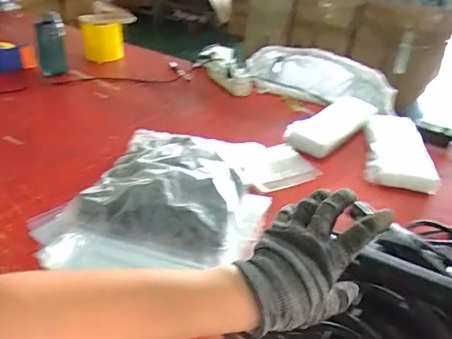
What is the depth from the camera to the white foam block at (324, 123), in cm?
108.0
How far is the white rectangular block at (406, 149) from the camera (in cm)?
99.3
